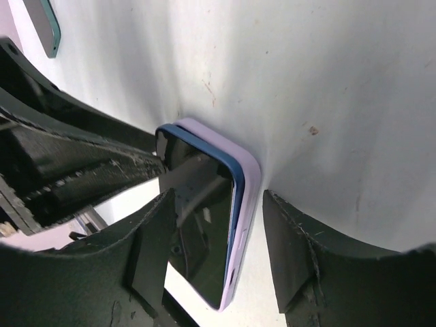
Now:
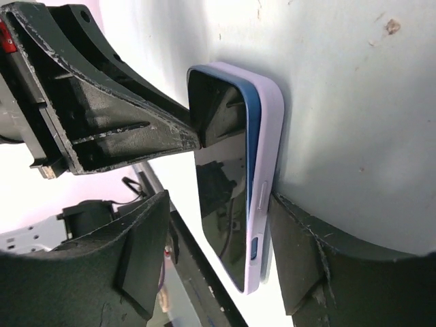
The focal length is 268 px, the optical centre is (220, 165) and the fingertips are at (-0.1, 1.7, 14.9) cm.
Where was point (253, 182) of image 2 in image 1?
[235, 230]
